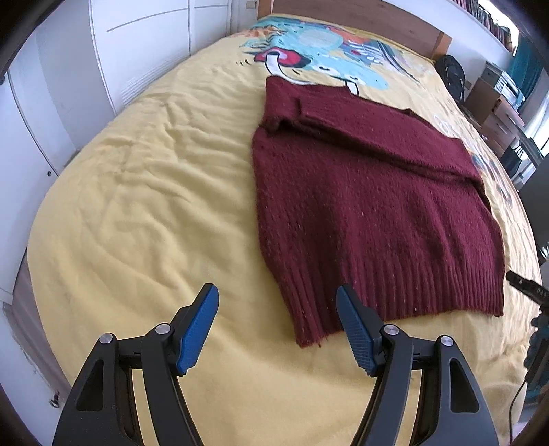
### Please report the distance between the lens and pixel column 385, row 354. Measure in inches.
2.4 in

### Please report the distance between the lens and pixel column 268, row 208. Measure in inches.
8.4 in

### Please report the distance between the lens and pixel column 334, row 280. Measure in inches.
7.5 in

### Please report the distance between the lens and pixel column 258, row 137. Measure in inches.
10.4 in

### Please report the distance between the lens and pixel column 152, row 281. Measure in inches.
7.4 in

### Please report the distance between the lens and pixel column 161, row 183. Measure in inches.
9.6 in

